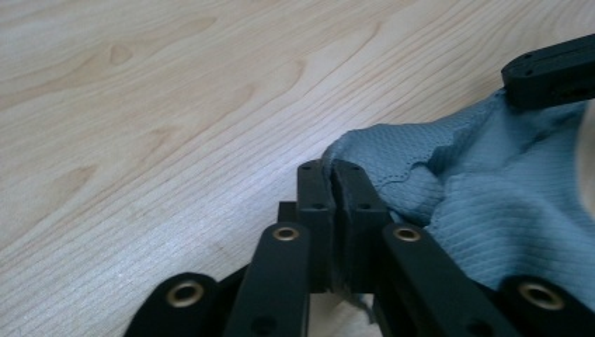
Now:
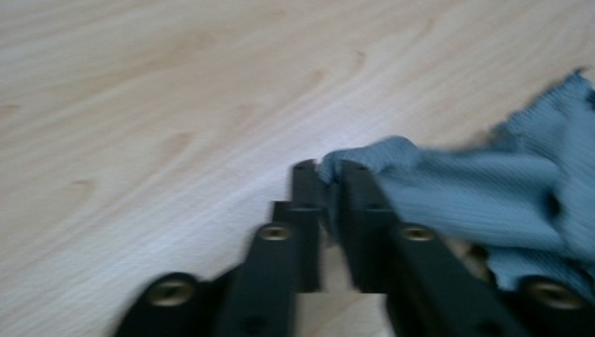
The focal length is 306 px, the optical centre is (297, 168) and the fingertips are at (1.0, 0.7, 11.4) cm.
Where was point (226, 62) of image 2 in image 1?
[143, 78]
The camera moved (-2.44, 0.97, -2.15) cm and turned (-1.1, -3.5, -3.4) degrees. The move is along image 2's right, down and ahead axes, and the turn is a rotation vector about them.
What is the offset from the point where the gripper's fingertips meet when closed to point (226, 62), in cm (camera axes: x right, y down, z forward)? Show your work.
Match in image 1: (143, 78)
Lens distortion: small
Corrected for the turn = (143, 78) rotated by (1.1, 3.5, 3.4) degrees = (170, 66)
Parallax in x = 170 - 226 = -56 px
Pixels from centre = 170 - 297 = -127 px
Depth = (focal length × move right - pixels from centre × move ahead) / parallax = (306 × (-2.44) - (-127) × (-2.15)) / (-56) = (-746.64 - 273.05) / (-56) = -1019.69 / (-56) = 18.2 cm
Right of the camera = (x - centre x) × depth / focal length = (226 - 297) × 18.2 / 306 = -4.2 cm
Down from the camera = (y - centre y) × depth / focal length = (62 - 168) × 18.2 / 306 = -6.3 cm
Offset = (right, down, depth) - fingertips = (-4.2, -6.3, 18.2) - (1.0, 0.7, 11.4) = (-5.2, -7.0, 6.8) cm
Between the fingers? no
